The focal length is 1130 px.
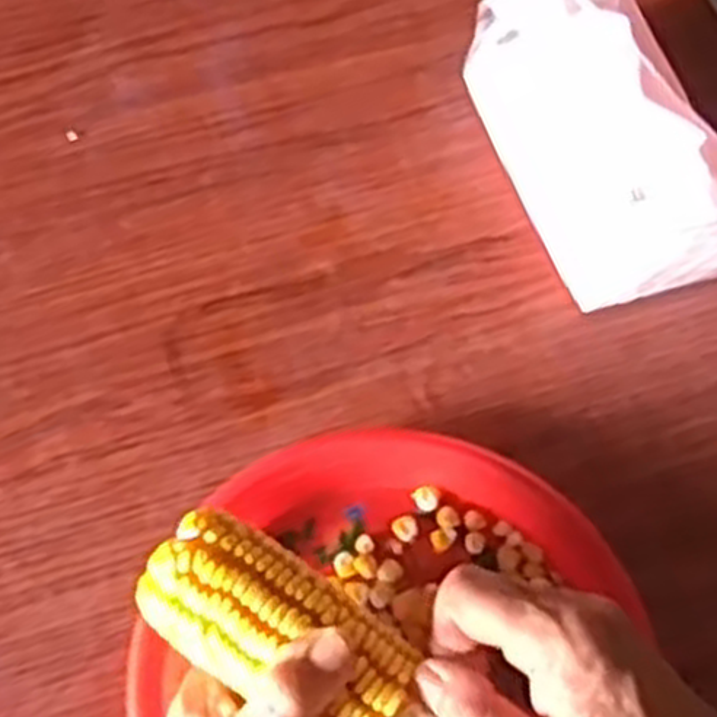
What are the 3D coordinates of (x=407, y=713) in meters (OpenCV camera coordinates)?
(0.016, 0.121, 0.405)

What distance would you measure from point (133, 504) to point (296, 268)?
14.6 cm

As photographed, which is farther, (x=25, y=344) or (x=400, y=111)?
(x=400, y=111)

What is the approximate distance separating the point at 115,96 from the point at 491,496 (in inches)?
11.65

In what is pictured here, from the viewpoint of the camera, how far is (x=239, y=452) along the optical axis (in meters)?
0.530

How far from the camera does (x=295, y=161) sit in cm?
60.0

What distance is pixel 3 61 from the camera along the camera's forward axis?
2.021ft

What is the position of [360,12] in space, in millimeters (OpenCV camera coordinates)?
(2, -202, 647)

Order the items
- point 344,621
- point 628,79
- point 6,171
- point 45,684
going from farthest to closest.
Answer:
point 6,171, point 628,79, point 45,684, point 344,621

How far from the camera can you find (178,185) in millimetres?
591

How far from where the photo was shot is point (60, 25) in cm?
62.7

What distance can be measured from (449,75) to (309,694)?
1.193ft

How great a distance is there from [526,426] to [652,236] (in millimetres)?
106

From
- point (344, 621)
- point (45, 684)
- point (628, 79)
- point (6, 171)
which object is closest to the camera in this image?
point (344, 621)

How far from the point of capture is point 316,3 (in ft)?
2.129

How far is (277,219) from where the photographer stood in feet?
1.918

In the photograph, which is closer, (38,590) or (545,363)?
(38,590)

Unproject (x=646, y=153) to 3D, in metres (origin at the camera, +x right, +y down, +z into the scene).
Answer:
(0.128, -0.091, 0.508)

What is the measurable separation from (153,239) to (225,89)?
0.098 m

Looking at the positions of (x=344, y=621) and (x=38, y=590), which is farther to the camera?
(x=38, y=590)

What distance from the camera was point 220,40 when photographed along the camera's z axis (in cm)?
63.2

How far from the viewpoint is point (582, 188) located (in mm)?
545

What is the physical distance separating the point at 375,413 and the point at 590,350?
11.0 cm
